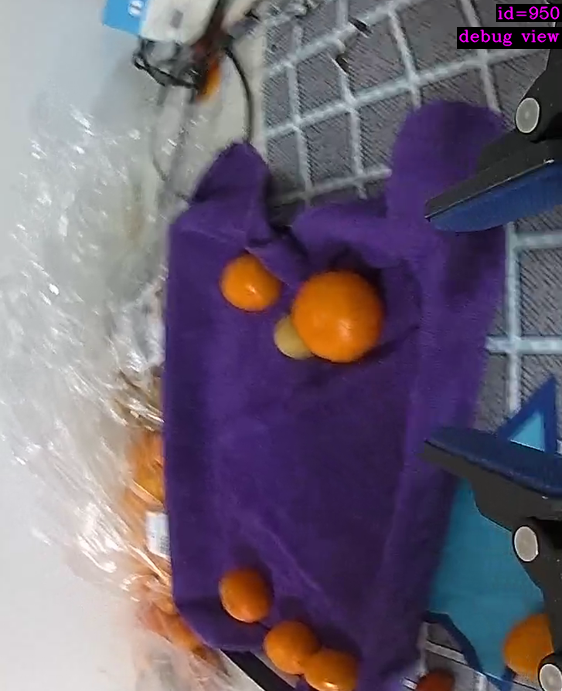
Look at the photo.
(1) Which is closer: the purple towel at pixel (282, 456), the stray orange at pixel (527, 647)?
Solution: That would be the stray orange.
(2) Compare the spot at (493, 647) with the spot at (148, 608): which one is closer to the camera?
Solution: Should be the spot at (493, 647).
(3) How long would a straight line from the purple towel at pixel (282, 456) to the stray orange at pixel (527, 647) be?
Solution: About 18.2 cm.
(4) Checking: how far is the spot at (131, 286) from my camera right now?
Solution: Its depth is about 35.5 cm.
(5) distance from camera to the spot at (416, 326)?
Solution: About 21.0 cm.
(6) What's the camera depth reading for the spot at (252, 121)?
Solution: Maybe 29.3 cm.
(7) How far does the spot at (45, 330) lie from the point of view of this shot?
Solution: Approximately 37.9 cm.
